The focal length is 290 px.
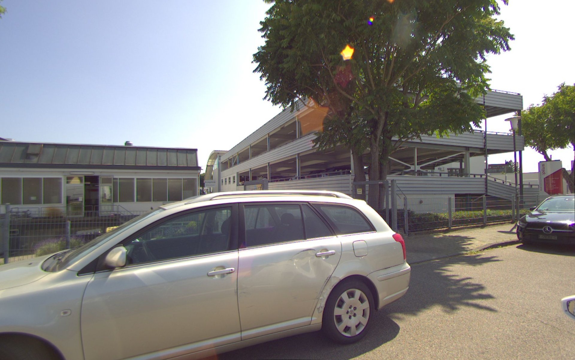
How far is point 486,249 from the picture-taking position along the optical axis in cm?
727

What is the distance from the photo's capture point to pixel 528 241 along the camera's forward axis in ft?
27.9

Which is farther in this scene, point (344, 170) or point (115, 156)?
point (115, 156)

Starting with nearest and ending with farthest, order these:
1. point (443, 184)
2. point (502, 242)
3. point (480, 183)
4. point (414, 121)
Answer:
point (502, 242), point (414, 121), point (443, 184), point (480, 183)

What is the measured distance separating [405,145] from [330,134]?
12.4 metres

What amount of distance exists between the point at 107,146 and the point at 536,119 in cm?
3647

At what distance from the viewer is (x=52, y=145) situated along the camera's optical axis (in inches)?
935

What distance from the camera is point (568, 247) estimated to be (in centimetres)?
741

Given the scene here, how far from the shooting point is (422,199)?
18871 millimetres

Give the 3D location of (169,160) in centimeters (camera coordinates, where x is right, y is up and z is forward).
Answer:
(-1081, 185, 2651)

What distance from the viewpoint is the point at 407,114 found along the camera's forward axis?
10906 mm

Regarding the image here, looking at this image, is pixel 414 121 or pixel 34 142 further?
pixel 34 142

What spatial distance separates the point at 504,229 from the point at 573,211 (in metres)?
2.48

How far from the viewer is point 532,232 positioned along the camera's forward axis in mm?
8014

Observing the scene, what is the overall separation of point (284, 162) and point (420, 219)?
74.5 feet

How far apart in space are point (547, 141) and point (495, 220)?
19782 millimetres

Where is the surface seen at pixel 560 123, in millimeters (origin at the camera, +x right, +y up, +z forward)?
(20000, 4186, 21804)

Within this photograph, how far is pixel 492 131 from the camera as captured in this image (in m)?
21.4

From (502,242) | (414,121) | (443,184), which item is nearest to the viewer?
(502,242)

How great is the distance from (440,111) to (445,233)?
457 centimetres

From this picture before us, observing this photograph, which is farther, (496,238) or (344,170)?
(344,170)

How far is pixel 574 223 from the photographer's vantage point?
750 centimetres

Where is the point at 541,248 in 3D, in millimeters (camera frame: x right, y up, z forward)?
(6314, -1603, 7389)
